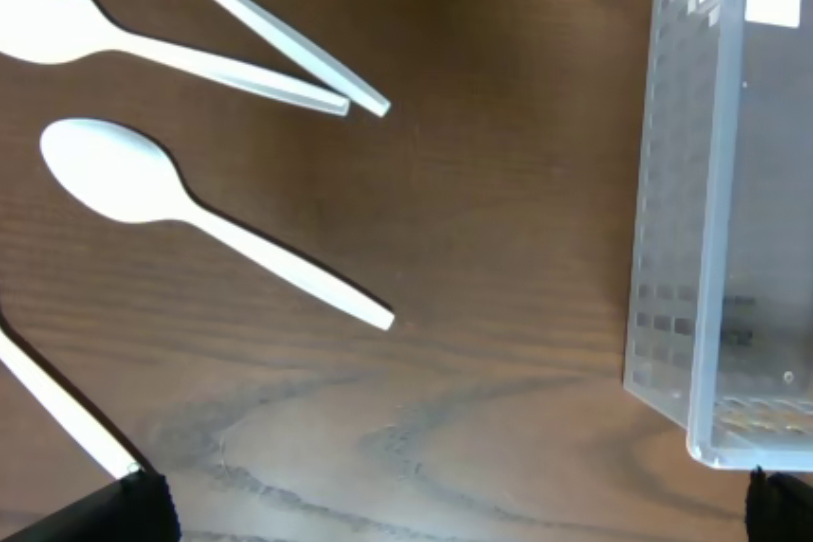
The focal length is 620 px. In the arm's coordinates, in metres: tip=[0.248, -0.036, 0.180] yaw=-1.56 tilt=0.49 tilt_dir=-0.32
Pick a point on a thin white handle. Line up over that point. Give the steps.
Thin white handle: pixel (279, 260)
Where the gripper would land: (380, 362)
Gap right in the picture ≈ -0.046 m
Gap up in the picture ≈ 0.045 m
Picture right, in the arm's axes = (cos(yaw), sin(yaw)) = (cos(-1.56), sin(-1.56)) = (0.011, -1.000)
Picture up, in the arm's axes = (-sin(yaw), cos(yaw)) = (1.000, 0.011)
Move = gap right · picture right + gap up · picture up = -0.046 · (0.011, -1.000) + 0.045 · (1.000, 0.011) = (0.044, 0.046) m
New position = tip + move = (0.248, -0.036) + (0.044, 0.046) = (0.292, 0.010) m
Length of the move = √(0.044² + 0.046²) = 0.064 m
Lined up already (within 0.02 m)? 0.064 ≥ 0.02, so no
